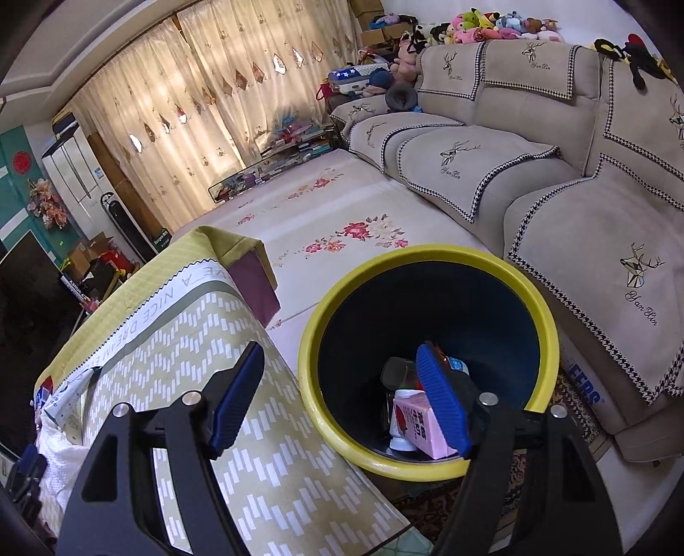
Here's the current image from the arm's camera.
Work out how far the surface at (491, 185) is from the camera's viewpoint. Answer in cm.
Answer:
67.9
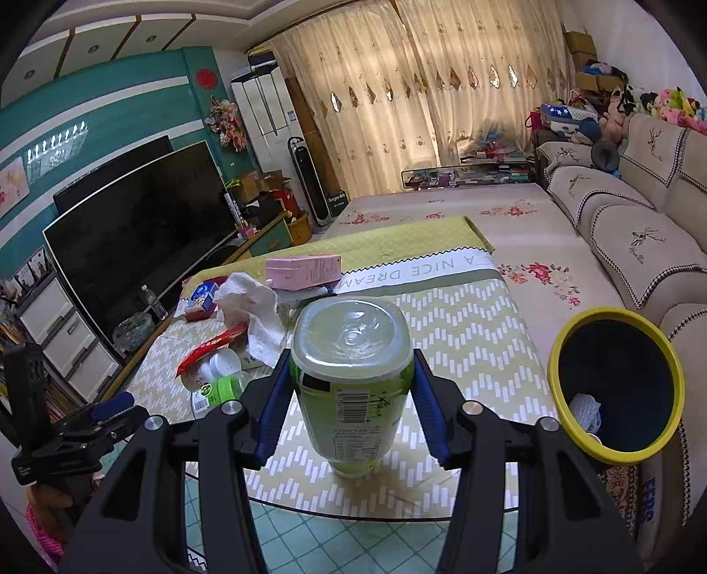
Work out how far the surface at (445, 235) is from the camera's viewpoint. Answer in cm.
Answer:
40.9
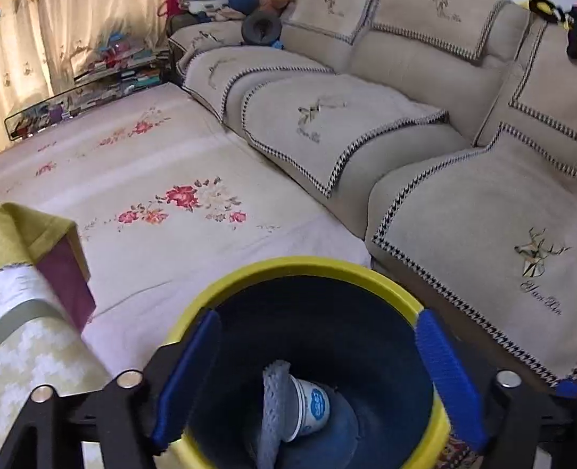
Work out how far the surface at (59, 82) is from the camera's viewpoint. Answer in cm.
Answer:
185.0
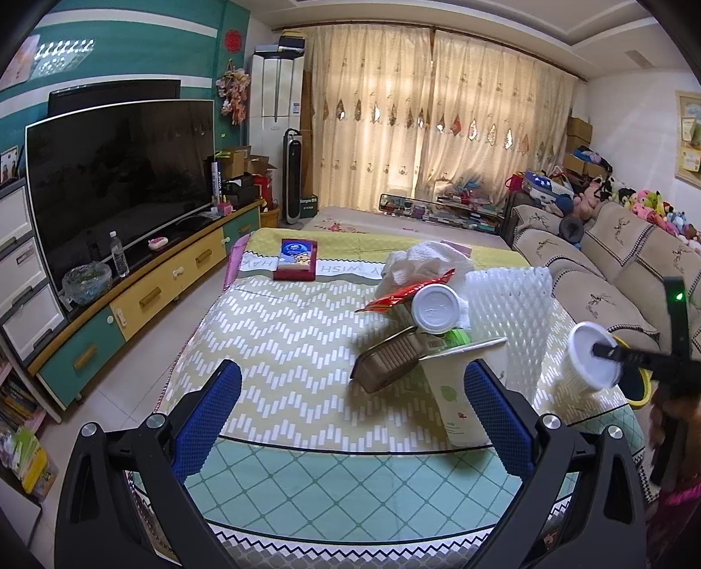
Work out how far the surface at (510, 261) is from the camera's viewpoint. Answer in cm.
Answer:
52.1
